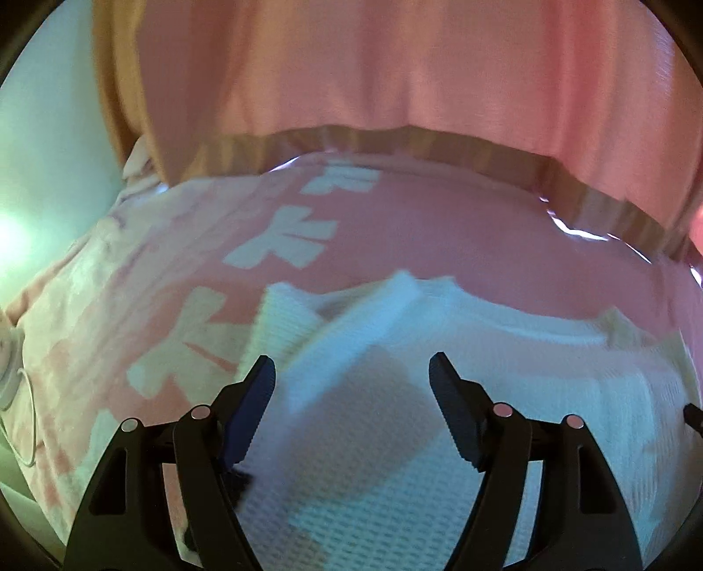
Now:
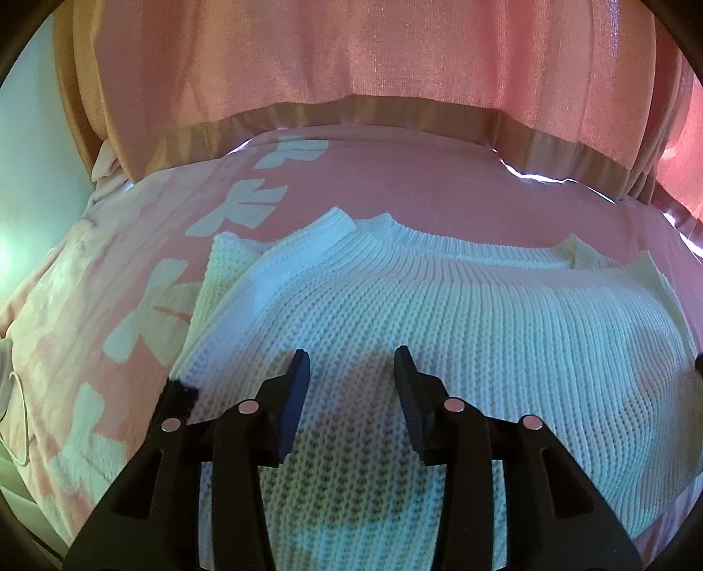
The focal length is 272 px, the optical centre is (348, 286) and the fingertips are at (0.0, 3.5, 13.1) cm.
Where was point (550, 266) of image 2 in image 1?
[591, 342]
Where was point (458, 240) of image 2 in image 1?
[511, 308]
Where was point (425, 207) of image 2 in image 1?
[475, 261]
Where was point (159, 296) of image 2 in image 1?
[193, 330]
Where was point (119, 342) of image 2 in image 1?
[145, 373]
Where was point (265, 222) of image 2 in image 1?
[314, 264]
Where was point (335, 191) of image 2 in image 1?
[387, 234]
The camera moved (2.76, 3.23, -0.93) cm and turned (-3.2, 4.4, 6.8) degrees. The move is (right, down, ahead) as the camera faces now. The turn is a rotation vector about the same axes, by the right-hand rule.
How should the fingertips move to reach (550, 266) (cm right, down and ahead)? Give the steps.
Same point in image 1: (591, 342)
Lens distortion: too large to triangulate
Depth ≈ 17.9 cm
Right of the camera ≈ 16.7 cm
Down from the camera ≈ -1.6 cm
Offset = (right, down, depth) - fingertips = (16.7, -1.6, 17.9) - (0.0, 3.5, 13.1) = (16.7, -5.1, 4.8) cm
If I closed now, would that point be between the fingertips? no
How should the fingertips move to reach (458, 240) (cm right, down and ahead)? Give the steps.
Same point in image 1: (511, 308)
Lens distortion: too large to triangulate
Depth ≈ 21.1 cm
Right of the camera ≈ 9.2 cm
Down from the camera ≈ -3.9 cm
Offset = (right, down, depth) - fingertips = (9.2, -3.9, 21.1) - (0.0, 3.5, 13.1) = (9.2, -7.4, 8.0) cm
If I closed now, would that point be between the fingertips? no
